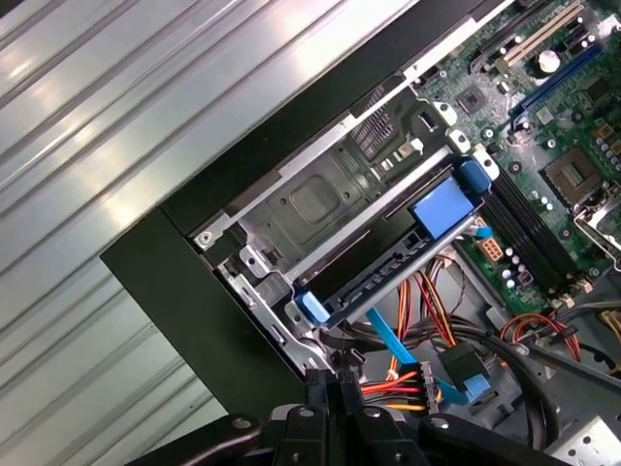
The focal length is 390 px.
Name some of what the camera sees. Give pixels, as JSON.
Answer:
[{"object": "blue flat cable", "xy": [394, 341]}]

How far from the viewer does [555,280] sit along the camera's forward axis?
1.112ft

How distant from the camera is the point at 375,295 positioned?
20.4 cm

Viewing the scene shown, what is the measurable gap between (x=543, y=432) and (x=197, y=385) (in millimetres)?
274

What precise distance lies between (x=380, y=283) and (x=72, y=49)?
0.348 meters

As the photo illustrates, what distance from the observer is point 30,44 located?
34.1 centimetres

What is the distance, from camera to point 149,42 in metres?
0.348

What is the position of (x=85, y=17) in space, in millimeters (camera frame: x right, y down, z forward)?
(-204, -200, 344)

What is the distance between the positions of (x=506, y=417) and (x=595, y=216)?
199 mm

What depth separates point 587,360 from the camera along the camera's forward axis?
1.172ft

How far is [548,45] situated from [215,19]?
0.304 m

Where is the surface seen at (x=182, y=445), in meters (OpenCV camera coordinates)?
(-0.030, 0.048, 0.089)

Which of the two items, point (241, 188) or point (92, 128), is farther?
point (92, 128)

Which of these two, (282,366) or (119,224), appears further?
(119,224)

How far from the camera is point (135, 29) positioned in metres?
0.347

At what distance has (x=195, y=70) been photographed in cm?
35.0

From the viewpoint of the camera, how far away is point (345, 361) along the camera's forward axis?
285 millimetres

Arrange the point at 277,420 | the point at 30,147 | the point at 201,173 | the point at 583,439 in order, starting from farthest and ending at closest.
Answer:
the point at 30,147, the point at 583,439, the point at 201,173, the point at 277,420
